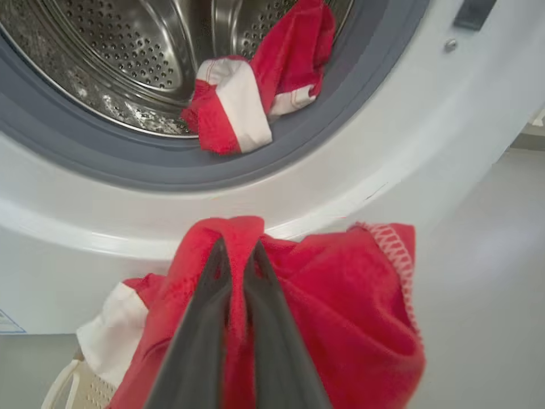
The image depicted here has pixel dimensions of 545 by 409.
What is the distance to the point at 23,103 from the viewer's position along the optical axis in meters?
0.19

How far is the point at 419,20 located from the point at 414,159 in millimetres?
115

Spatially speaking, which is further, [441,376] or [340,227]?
[441,376]

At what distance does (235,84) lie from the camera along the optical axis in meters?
0.25

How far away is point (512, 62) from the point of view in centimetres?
22.4

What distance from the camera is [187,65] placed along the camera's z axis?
1.680ft

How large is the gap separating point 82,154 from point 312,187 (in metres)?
0.22

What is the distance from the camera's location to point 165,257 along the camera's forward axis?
11.66 inches

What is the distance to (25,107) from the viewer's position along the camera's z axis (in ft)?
0.62

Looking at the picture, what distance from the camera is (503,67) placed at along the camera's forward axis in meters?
0.23

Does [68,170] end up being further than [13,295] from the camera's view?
No

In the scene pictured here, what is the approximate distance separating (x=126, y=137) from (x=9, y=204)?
12.4cm

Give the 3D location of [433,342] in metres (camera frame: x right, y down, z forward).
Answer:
(0.310, 0.267, 0.553)

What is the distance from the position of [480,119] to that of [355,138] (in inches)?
4.01

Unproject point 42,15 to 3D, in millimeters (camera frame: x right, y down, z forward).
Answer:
(-378, -316, 411)

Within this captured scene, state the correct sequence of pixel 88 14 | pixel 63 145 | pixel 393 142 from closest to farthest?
pixel 63 145
pixel 393 142
pixel 88 14

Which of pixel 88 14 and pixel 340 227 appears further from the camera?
pixel 88 14

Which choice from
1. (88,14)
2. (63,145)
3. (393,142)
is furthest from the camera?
(88,14)

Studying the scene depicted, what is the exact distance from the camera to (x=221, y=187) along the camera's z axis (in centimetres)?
27.2

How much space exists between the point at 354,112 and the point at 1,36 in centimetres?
29.9

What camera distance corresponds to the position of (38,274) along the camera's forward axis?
0.28 meters

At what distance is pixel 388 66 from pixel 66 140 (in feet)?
0.86

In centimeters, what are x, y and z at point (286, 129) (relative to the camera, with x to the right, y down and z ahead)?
(1.2, -6.7, 25.5)
